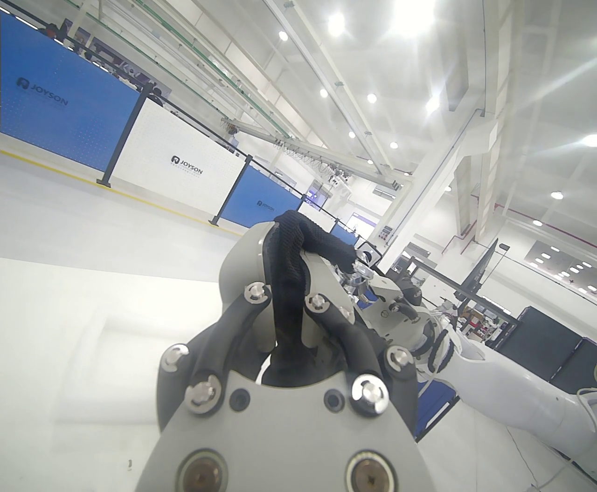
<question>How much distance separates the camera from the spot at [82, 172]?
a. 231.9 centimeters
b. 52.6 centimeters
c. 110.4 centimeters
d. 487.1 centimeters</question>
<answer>a</answer>
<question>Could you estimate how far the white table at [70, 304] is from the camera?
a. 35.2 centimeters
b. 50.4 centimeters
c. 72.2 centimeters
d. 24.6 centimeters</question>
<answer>a</answer>
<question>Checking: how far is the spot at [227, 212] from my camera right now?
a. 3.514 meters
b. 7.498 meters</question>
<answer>a</answer>
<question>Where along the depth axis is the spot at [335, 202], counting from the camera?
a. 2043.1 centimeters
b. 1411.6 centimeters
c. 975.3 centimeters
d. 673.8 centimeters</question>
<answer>d</answer>
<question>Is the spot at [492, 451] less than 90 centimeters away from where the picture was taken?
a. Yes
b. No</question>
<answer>b</answer>
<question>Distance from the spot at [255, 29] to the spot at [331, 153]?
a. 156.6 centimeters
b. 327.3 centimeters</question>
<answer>b</answer>
